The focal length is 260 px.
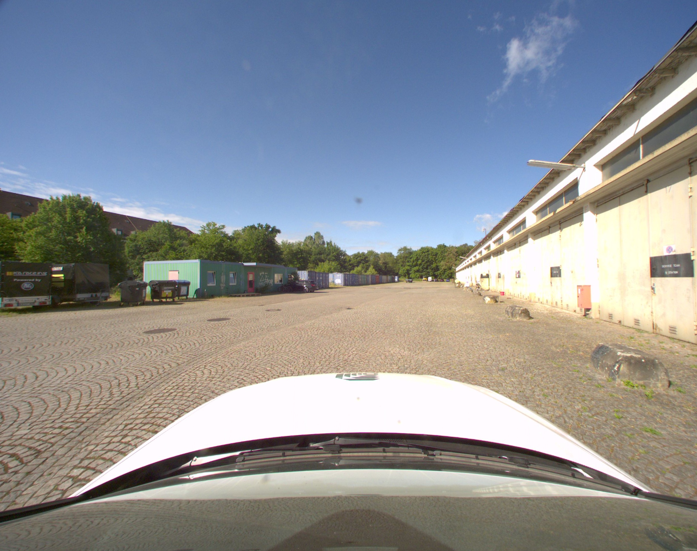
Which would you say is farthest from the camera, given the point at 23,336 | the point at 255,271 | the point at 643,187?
the point at 255,271

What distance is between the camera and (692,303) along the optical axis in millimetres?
5132

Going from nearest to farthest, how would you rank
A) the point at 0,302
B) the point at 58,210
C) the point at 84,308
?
the point at 0,302 → the point at 84,308 → the point at 58,210

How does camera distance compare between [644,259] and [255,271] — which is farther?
[255,271]

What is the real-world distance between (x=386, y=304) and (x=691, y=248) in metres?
12.3

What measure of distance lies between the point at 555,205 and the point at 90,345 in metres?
16.9

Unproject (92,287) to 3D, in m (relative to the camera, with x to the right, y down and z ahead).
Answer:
(-14.74, 0.76, 14.73)

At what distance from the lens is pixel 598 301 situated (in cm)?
830

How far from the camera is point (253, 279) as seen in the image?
1043 inches

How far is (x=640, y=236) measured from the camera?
6.44m

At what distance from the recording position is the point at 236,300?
19.9 m

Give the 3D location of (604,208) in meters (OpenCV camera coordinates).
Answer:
(7.57, -1.94, 7.86)

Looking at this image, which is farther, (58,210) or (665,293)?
(58,210)

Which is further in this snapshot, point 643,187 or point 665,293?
point 643,187

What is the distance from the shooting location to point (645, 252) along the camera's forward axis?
630 cm

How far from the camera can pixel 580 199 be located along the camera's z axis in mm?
8471

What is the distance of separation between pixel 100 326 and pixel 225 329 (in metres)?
4.78

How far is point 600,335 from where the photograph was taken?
615 centimetres

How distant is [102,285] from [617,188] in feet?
76.7

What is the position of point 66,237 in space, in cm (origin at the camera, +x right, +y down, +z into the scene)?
(-4006, -496, 3644)

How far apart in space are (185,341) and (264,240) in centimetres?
5618

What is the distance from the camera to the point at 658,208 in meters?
5.92

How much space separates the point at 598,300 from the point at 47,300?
2330 cm
